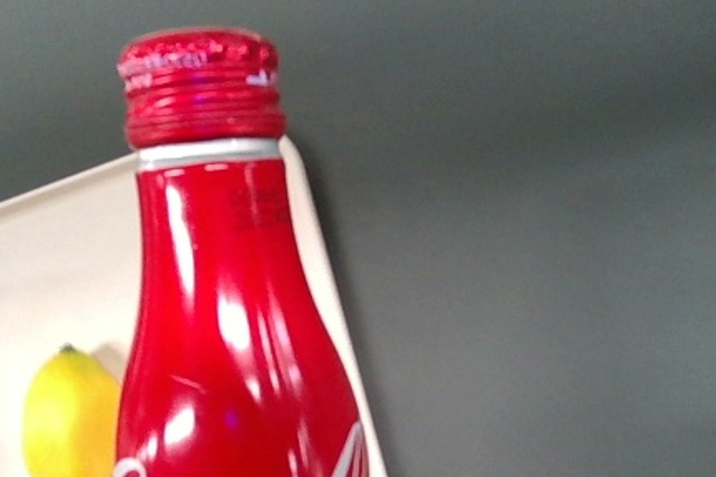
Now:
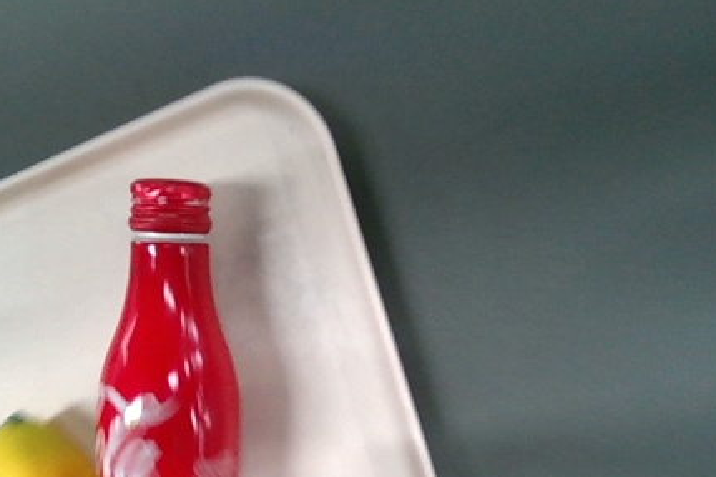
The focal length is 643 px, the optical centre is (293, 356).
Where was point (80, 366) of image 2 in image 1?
[115, 312]
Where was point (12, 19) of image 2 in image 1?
[77, 61]
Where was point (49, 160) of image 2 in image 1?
[99, 165]
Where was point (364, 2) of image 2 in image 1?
[331, 67]
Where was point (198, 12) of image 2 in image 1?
hidden
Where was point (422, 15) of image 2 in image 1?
[370, 79]
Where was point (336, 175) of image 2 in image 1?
[305, 186]
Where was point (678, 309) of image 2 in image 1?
[536, 291]
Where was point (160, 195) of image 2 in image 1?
moved
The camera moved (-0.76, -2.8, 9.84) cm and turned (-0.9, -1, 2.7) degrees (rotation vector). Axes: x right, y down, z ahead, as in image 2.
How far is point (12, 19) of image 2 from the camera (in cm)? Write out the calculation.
In image 1: (77, 61)
Lens distortion: small
With the camera's turn undone = (77, 61) rotated by (0.9, 1, -2.7) degrees = (74, 61)
Shift in x = 74 − 12 = 62 px
Pixels from centre = 74 − 293 = -219 px
Depth = (focal length × move right − pixels from centre × move ahead) / shift = (643 × (-0.76) − (-219) × 9.84) / 62 = (-488.68 − (-2154.96)) / 62 = 1666.28 / 62 = 26.9 cm
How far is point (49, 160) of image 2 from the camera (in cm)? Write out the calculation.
In image 1: (99, 165)
Lens distortion: small
With the camera's turn undone = (99, 165) rotated by (0.9, 1, -2.7) degrees = (101, 164)
Shift in x = 101 − 49 = 52 px
Pixels from centre = 101 − 293 = -192 px
Depth = (focal length × move right − pixels from centre × move ahead) / shift = (643 × (-0.76) − (-192) × 9.84) / 52 = (-488.68 − (-1889.28)) / 52 = 1400.6 / 52 = 26.9 cm
